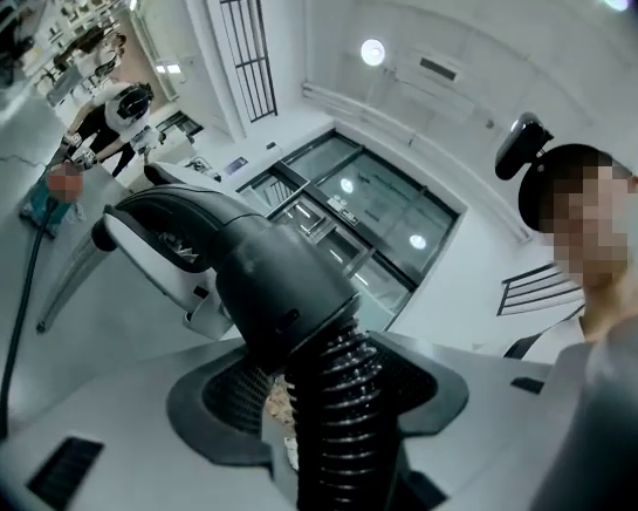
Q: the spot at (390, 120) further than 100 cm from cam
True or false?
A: true
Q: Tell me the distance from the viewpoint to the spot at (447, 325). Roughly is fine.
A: 232 cm
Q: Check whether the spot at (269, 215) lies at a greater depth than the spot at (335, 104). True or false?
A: false
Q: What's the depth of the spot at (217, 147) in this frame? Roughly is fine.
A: 344 cm
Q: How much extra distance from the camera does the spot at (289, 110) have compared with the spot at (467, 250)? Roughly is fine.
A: 121 cm
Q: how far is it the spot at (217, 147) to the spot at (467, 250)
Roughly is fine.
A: 575 cm
